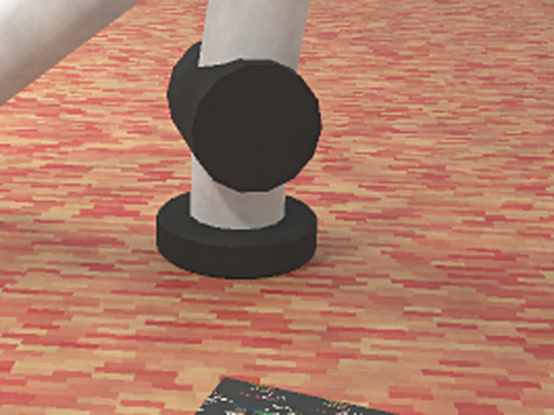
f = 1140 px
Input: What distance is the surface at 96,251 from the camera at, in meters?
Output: 0.999
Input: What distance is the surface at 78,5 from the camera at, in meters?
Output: 0.920
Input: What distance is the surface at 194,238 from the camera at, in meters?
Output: 0.950
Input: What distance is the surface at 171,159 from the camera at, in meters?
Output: 1.251
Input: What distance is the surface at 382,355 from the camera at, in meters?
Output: 0.842
